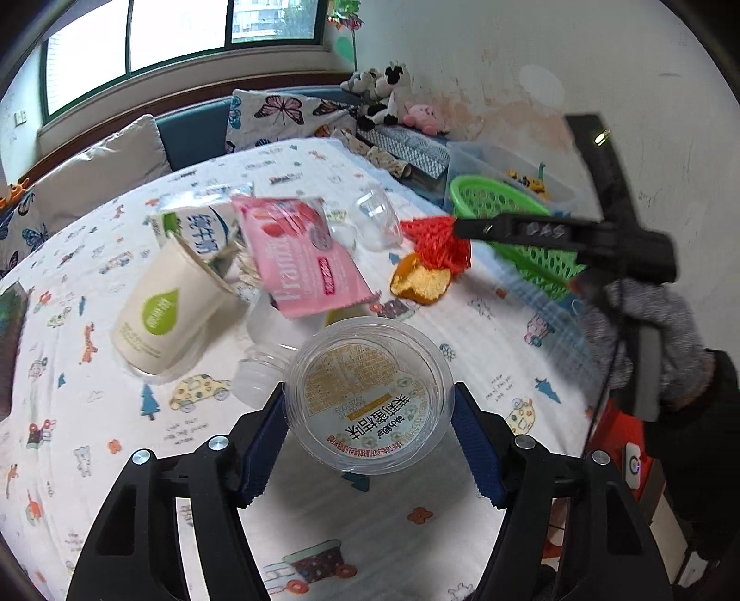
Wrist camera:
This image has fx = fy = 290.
(1) What's the camera's distance to point x=440, y=454? A rough figure will do. Reply in plain English.
Solution: The scene depth at point x=440, y=454 is 17 cm.
(2) farther from camera: point x=179, y=465 or point x=264, y=264? Reply in plain English.
Solution: Of the pair point x=179, y=465 and point x=264, y=264, the one farther out is point x=264, y=264.
(3) How much further away from here is point x=154, y=220 than point x=485, y=474? A rough figure will do. Reply in plain English.
Solution: Along the depth axis, point x=154, y=220 lies beyond point x=485, y=474 by 13 cm.
(4) Which is closer to where the photo was taken from, point x=433, y=184 or point x=571, y=353? Reply in plain English.
Solution: In the comparison between point x=433, y=184 and point x=571, y=353, the closer to the camera is point x=571, y=353.
(5) How far do you reckon point x=440, y=454 is from point x=571, y=353? A rough figure will do. Reply in plain English.
Solution: The vector from point x=440, y=454 to point x=571, y=353 has a length of 18 cm.
(6) Length of the straight line joining point x=264, y=264 and point x=154, y=220? A rough figure will do. Reply in plain English.
Solution: The segment joining point x=264, y=264 and point x=154, y=220 has a length of 17 cm.
(7) What's the as-the-crow-flies distance from point x=433, y=184 to point x=485, y=474? A rough figure will do. Reply in plain English.
Solution: Going straight from point x=433, y=184 to point x=485, y=474 covers 112 cm.
